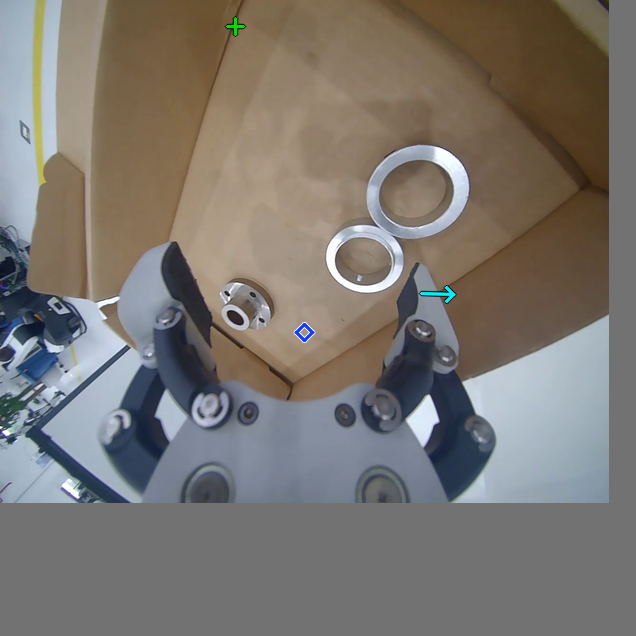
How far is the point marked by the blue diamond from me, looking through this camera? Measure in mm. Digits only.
214
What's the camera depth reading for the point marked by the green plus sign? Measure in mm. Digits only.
122
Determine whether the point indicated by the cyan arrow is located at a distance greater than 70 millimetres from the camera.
Yep.
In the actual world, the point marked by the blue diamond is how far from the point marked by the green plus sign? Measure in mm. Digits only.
227
